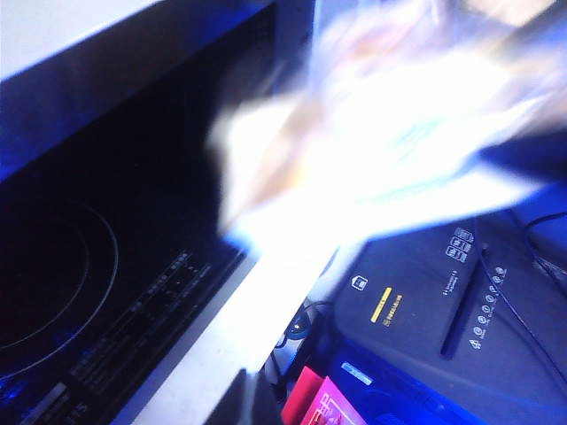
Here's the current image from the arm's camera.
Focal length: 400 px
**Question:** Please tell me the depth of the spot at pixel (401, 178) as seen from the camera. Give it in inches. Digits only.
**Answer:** 5.9

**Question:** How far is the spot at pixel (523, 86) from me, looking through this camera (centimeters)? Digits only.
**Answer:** 15.0

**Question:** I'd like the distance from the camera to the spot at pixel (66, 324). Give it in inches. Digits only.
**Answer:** 10.9

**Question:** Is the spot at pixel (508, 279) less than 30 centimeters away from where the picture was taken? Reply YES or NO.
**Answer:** NO.

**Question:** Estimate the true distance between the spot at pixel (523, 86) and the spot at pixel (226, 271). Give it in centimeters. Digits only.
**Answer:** 23.1

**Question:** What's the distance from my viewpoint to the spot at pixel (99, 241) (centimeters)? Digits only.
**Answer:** 32.1

